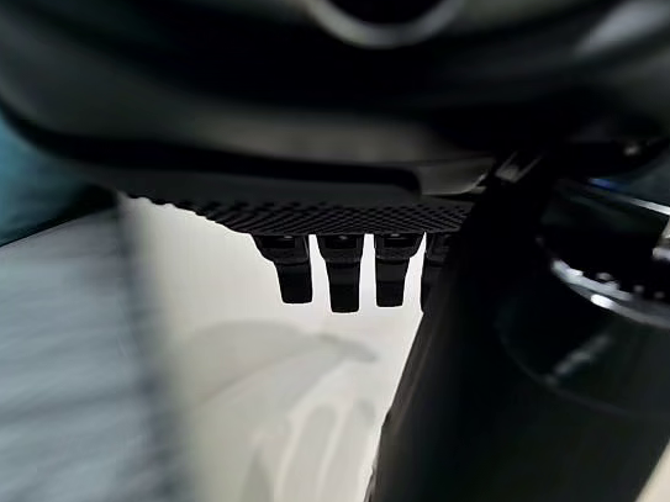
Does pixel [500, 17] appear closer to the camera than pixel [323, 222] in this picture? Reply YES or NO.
YES

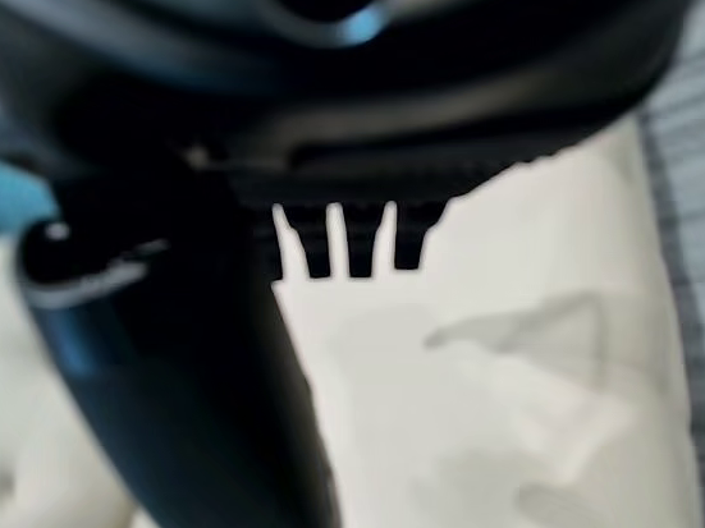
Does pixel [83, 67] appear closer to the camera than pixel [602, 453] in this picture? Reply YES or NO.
YES

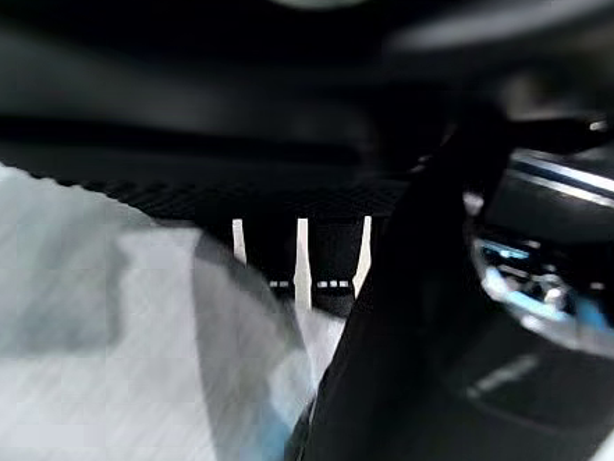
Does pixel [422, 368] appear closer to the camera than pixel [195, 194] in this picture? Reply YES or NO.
YES

